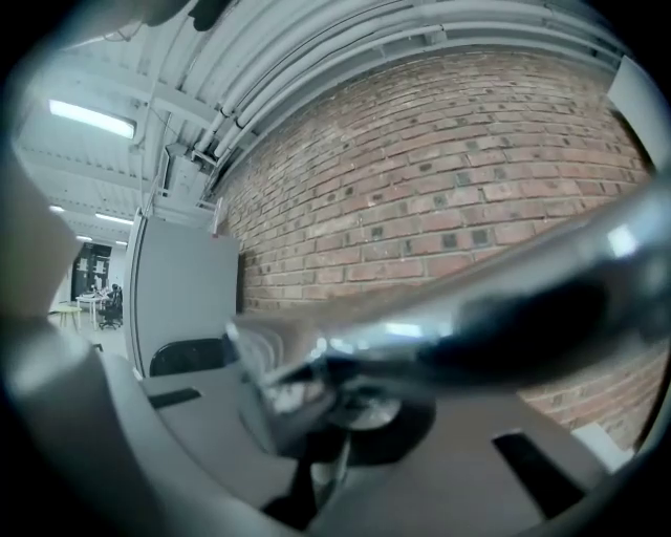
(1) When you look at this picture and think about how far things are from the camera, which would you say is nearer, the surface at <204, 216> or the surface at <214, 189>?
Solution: The surface at <204, 216> is the nearer one.
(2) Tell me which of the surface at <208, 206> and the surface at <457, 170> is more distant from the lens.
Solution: the surface at <208, 206>
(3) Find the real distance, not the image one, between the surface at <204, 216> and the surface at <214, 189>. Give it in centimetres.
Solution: About 97.5cm.
